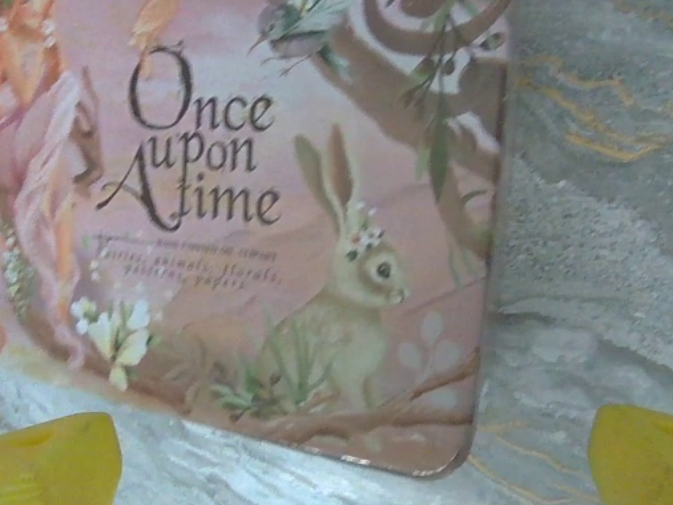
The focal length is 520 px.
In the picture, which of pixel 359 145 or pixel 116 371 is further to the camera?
pixel 116 371

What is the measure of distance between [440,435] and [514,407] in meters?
0.089

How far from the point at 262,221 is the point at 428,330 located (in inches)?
2.33

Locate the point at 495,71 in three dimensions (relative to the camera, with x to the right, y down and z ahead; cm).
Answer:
(4.1, -4.6, 13.0)

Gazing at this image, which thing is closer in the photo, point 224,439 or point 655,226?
point 655,226

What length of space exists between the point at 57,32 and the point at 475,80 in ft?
0.491

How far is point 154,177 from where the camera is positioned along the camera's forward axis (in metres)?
0.174

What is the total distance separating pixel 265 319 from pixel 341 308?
0.026 m

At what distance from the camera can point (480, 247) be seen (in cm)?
13.4

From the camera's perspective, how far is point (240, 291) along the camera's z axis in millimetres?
164

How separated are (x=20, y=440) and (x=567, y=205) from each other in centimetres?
19.2

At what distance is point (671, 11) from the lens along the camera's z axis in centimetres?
18.5

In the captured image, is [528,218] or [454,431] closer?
[454,431]

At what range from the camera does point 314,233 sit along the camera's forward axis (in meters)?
0.152

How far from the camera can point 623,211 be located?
19.6 centimetres

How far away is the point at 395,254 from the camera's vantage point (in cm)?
14.3

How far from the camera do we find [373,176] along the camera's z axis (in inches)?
5.68

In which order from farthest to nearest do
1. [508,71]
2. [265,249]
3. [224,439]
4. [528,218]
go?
[224,439] > [528,218] > [265,249] > [508,71]

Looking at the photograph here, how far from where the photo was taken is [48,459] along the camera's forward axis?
7.7cm

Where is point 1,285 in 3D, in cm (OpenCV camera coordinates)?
(-13.0, 1.3, 20.4)

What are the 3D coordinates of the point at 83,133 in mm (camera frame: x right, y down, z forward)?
(-90, -42, 184)

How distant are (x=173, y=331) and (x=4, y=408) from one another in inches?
9.28

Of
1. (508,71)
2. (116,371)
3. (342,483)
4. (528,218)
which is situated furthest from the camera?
(342,483)
